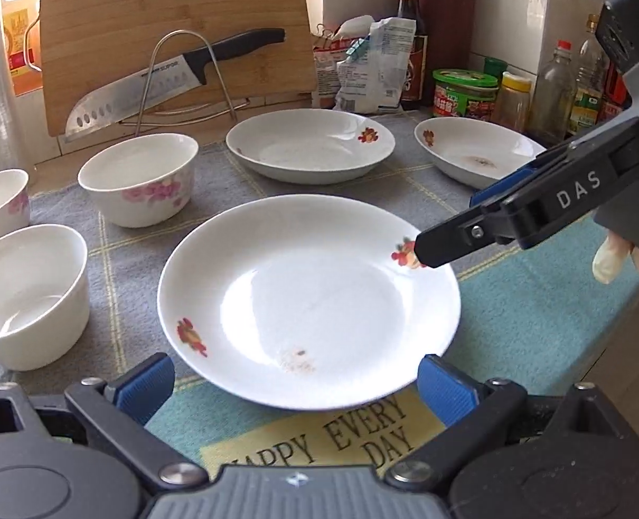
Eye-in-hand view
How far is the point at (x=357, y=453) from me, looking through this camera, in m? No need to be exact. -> Depth: 0.18 metres.
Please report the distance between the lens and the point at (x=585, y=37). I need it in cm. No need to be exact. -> About 48 centimetres.
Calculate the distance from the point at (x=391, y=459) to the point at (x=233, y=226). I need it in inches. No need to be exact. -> They're about 7 inches apart.
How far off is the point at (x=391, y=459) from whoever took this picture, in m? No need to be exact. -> Roughly 0.18 metres.
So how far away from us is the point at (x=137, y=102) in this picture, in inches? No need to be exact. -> 16 inches.
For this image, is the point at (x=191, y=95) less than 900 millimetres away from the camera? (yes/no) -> yes
